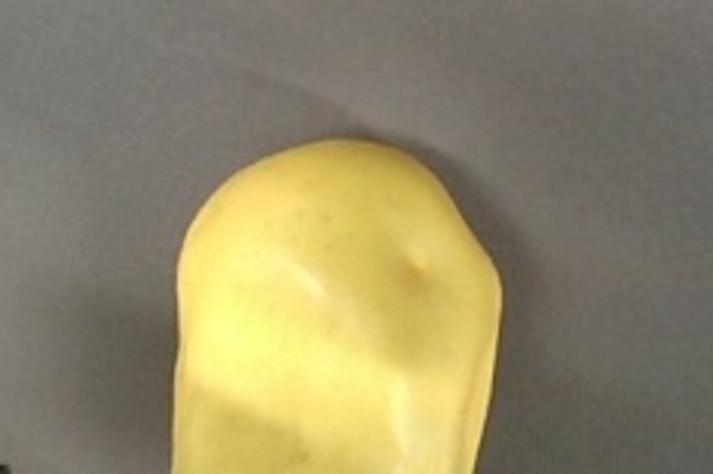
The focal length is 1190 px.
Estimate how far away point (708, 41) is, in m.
0.209
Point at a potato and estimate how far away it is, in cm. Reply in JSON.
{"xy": [335, 402], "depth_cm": 16.1}
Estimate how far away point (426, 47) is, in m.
0.209
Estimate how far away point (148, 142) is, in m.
0.213
